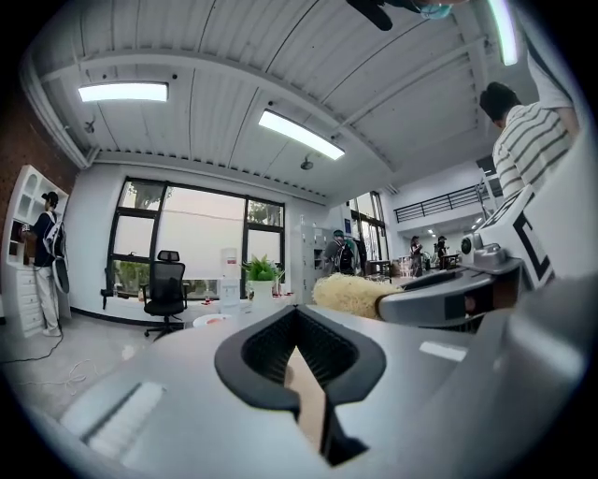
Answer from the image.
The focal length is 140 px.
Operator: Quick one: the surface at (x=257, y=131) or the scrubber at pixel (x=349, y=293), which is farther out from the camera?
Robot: surface at (x=257, y=131)
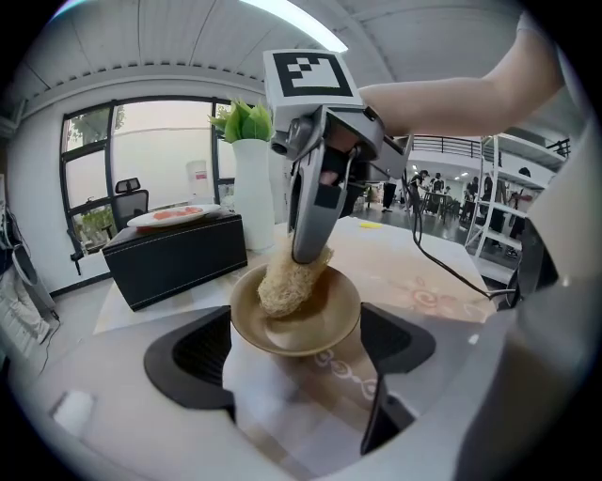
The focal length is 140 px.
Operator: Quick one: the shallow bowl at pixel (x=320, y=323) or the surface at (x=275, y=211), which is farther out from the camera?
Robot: surface at (x=275, y=211)
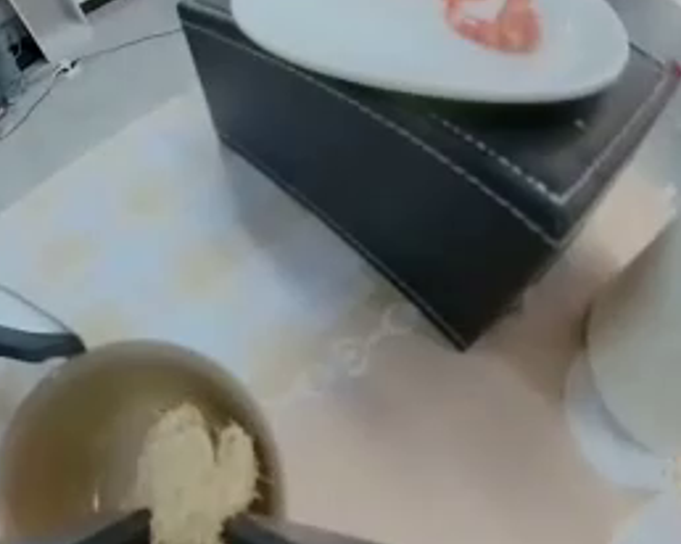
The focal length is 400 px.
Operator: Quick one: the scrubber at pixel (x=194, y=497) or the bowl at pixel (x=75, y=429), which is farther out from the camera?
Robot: bowl
